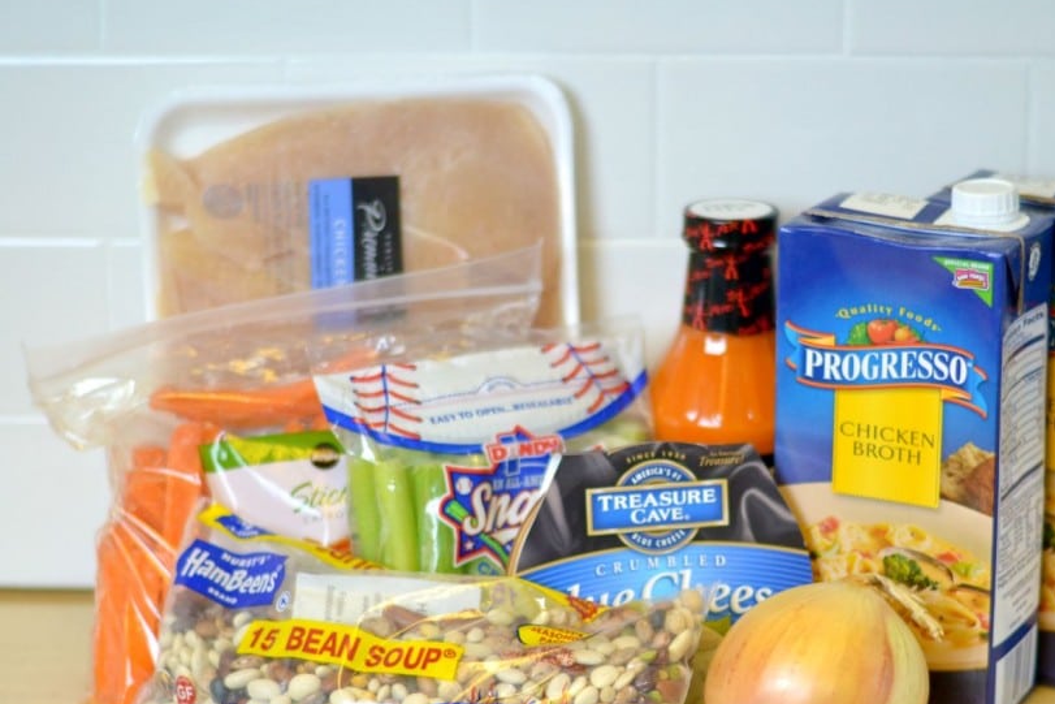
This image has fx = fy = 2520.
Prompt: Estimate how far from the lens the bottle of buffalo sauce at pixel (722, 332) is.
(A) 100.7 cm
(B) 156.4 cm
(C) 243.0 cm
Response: A

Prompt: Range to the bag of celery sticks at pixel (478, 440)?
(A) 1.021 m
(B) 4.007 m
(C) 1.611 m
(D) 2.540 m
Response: A

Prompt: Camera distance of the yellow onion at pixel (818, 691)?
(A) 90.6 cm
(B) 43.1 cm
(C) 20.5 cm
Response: A

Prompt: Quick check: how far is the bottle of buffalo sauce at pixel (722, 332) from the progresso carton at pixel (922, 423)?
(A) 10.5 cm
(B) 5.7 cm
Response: A

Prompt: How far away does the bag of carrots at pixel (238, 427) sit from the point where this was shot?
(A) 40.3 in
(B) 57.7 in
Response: A

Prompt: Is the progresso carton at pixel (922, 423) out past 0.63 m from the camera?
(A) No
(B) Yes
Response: B

